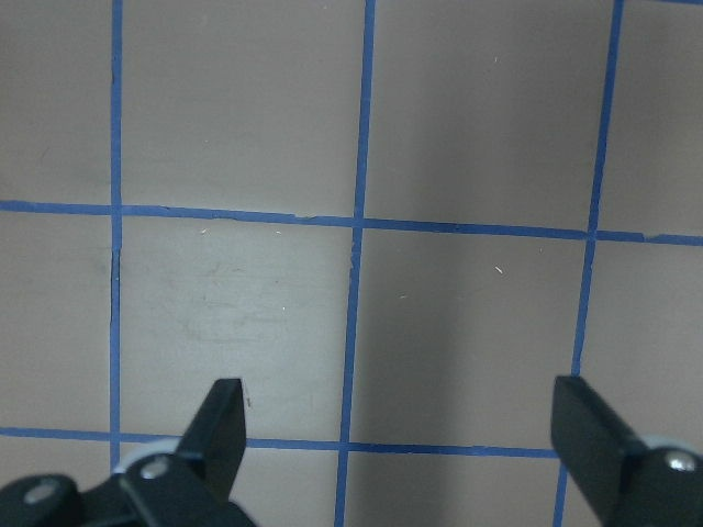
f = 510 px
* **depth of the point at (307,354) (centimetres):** 53
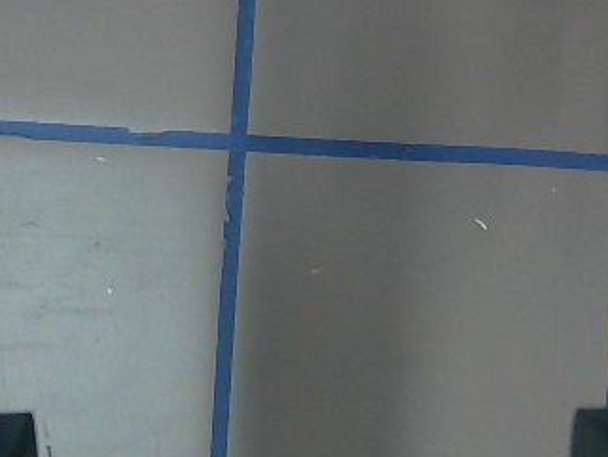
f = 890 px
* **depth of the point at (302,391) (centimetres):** 54
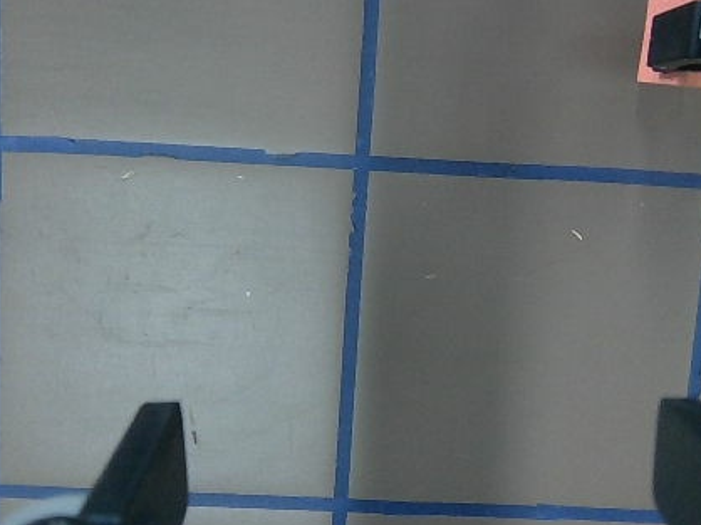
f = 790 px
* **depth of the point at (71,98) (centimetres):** 51
